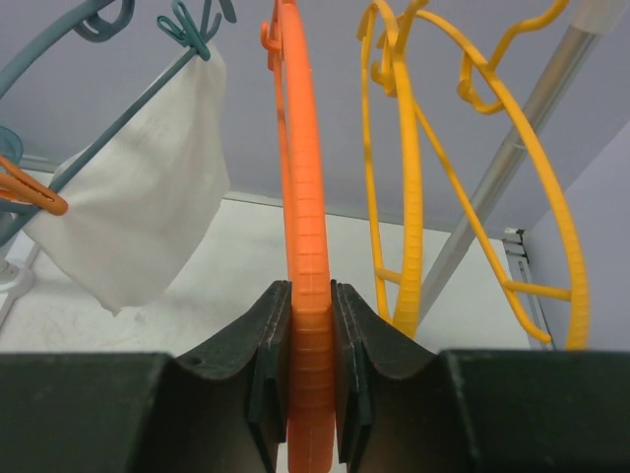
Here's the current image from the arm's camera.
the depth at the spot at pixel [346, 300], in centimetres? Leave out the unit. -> 12
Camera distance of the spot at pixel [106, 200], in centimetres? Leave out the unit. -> 31
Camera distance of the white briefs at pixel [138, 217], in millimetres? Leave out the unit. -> 351
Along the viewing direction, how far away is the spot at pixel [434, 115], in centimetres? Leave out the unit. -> 61
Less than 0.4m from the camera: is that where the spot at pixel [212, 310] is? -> nope
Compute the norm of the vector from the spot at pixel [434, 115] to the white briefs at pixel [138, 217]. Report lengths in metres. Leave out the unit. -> 0.46
